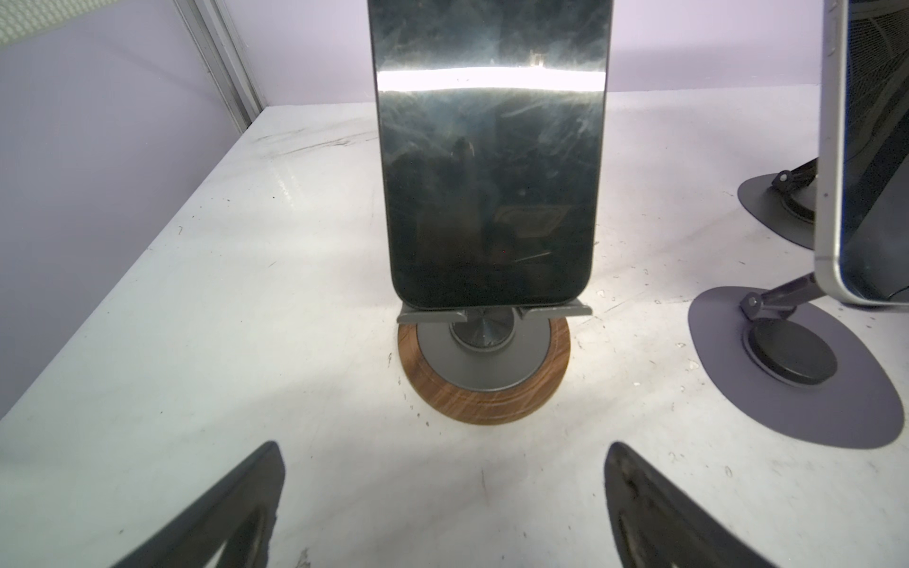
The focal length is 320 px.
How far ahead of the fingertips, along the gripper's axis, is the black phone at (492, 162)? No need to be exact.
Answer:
0.05 meters
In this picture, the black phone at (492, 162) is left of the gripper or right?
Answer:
Right
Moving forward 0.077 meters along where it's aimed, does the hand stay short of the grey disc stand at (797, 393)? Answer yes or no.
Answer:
No
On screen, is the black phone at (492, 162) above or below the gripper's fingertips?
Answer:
Above
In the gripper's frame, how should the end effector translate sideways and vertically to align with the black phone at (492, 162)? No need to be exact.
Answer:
0.02 meters to the right, 0.07 meters up
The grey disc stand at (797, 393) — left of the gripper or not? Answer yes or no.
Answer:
No
